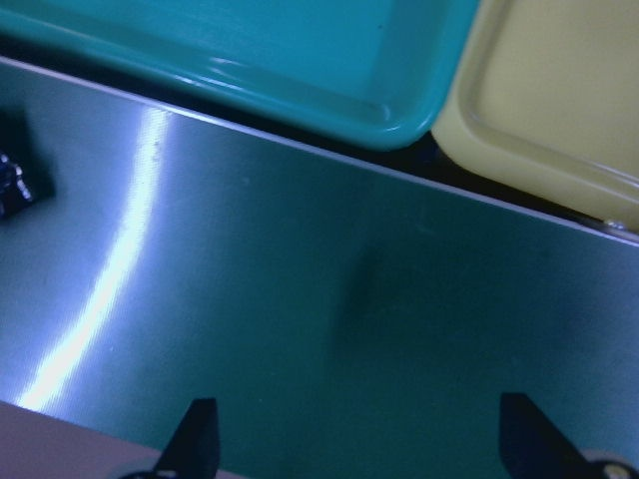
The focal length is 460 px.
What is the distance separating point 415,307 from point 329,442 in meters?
0.070

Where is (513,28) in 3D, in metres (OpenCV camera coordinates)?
(0.087, -0.096, 0.210)

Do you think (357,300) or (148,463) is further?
(148,463)

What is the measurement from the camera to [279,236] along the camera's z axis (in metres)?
0.181

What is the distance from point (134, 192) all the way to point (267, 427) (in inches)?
4.42

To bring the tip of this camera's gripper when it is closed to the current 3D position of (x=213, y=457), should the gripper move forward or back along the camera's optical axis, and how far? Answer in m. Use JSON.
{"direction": "back", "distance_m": 0.021}

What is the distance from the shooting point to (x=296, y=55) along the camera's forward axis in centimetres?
22.7

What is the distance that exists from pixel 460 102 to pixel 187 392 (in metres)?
0.172

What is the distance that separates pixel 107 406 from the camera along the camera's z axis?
204 mm

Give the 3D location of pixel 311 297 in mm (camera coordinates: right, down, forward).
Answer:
(-4, 23, 185)

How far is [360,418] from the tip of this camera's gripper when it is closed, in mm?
37

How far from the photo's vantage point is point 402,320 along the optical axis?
183mm

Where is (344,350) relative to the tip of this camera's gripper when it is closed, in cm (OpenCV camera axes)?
(-0.2, -1.3, 2.8)

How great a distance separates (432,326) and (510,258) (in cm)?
3.9

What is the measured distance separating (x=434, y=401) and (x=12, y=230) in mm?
188

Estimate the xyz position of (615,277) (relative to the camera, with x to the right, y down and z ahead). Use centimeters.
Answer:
(10.9, 1.4, 17.2)

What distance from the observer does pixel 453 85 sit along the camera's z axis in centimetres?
19.8

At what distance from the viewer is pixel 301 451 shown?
0.651 ft

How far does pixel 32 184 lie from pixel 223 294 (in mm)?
89

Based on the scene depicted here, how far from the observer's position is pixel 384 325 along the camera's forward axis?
184 mm

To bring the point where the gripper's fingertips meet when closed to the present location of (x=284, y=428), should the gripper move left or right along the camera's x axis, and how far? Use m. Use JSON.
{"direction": "left", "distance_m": 0.028}

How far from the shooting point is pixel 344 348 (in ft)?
0.616

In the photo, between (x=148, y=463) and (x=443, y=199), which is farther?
(x=148, y=463)

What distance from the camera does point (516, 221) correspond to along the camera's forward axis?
6.73 inches

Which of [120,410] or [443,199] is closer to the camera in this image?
[443,199]
